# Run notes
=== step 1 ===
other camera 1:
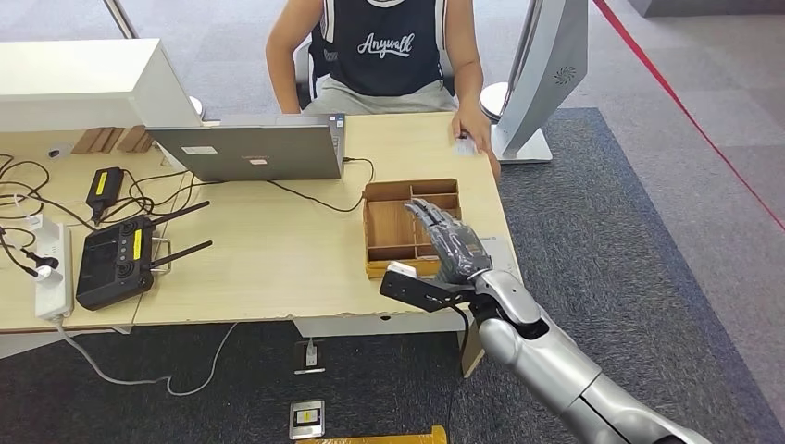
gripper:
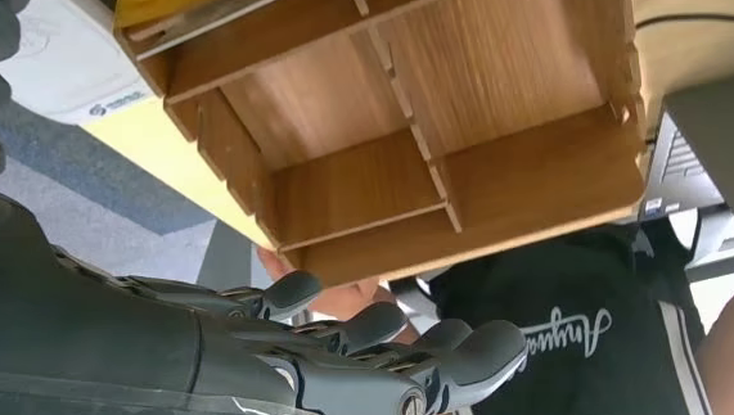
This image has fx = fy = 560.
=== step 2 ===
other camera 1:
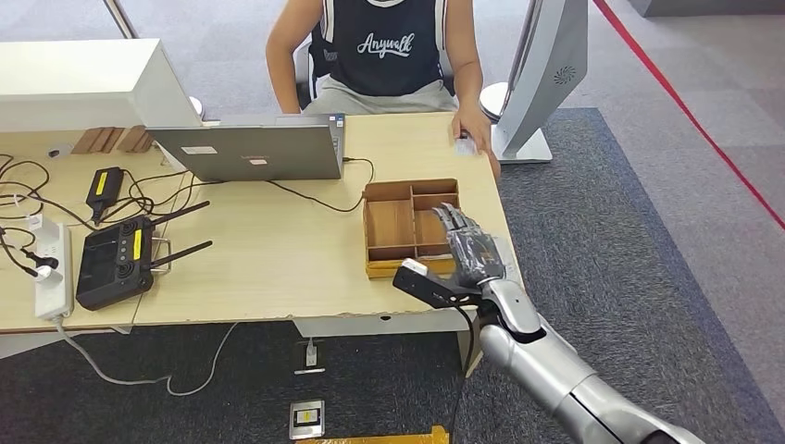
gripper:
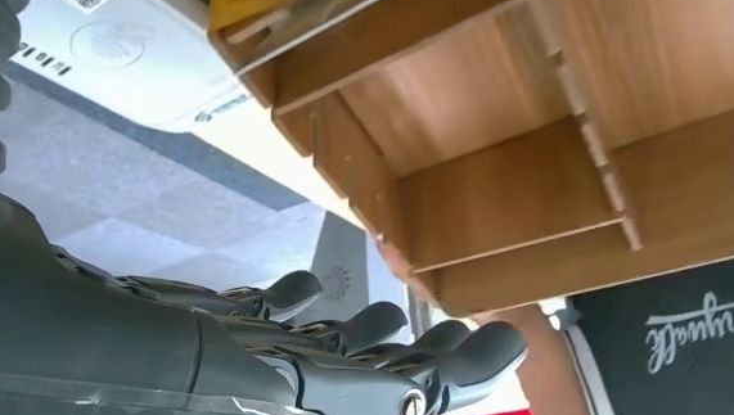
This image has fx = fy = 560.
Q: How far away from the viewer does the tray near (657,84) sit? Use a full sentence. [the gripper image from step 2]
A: The distance between the lens and the tray near (657,84) is 8.5 inches.
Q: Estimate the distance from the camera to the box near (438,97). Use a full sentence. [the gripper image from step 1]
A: The box near (438,97) has a depth from the camera of 11.2 inches.
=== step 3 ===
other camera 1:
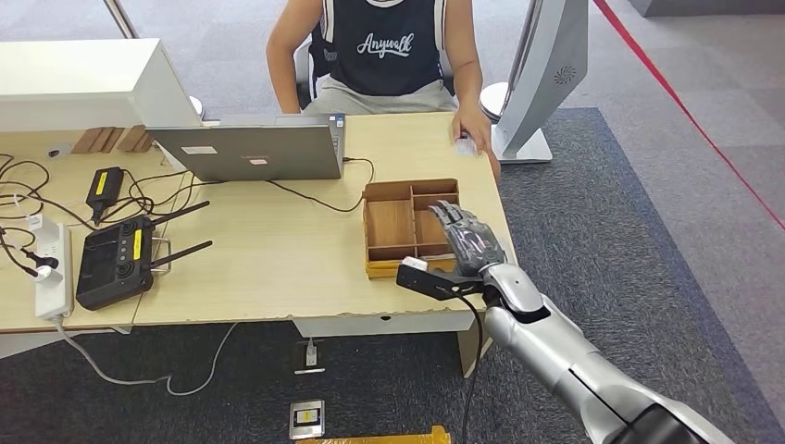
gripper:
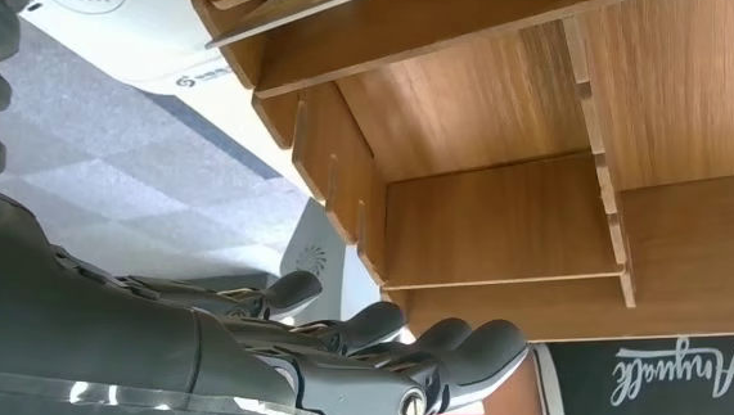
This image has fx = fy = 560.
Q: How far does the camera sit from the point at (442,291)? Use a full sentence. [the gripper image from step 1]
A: From the lens, the point at (442,291) is about 37.6 inches away.
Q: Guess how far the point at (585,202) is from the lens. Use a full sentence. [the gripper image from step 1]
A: Looking through the camera, the point at (585,202) is about 10.5 inches away.
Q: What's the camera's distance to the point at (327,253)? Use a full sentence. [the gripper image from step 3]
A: In camera coordinates, the point at (327,253) has a depth of 49.7 inches.
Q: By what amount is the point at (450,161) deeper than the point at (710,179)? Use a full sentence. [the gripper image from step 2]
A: With the point at (710,179) set to zero depth, the point at (450,161) sits at 1.6 inches.
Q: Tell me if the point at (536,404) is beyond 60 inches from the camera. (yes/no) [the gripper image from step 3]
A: No
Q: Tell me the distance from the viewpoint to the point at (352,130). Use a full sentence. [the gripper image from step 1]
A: Relative to the camera, the point at (352,130) sits at a depth of 11.7 inches.
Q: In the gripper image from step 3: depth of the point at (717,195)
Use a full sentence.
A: In camera coordinates, the point at (717,195) has a depth of 8.0 inches.
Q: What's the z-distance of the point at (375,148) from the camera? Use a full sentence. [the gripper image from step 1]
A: Looking through the camera, the point at (375,148) is about 11.6 inches away.
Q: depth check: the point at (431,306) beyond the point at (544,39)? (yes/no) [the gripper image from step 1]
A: Yes
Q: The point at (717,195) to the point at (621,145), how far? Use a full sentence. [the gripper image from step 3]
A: The distance from the point at (717,195) to the point at (621,145) is 1.6 inches.
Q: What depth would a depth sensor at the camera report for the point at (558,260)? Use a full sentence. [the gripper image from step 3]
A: The point at (558,260) appears at a camera distance of 7.7 inches.
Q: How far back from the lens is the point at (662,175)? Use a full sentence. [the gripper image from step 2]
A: The estimated depth of the point at (662,175) from the camera is 8.9 inches.
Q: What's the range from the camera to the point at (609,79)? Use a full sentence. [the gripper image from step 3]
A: The estimated depth of the point at (609,79) from the camera is 7.4 inches.
